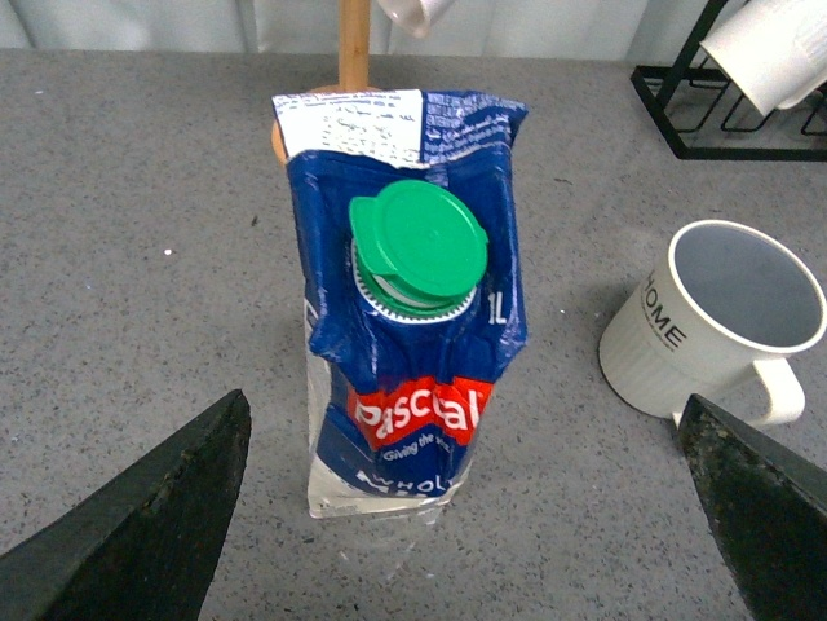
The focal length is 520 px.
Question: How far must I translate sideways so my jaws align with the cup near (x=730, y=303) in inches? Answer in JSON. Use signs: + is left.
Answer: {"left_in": -7.1}

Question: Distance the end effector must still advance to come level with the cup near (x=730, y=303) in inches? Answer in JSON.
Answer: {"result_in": 7.5}

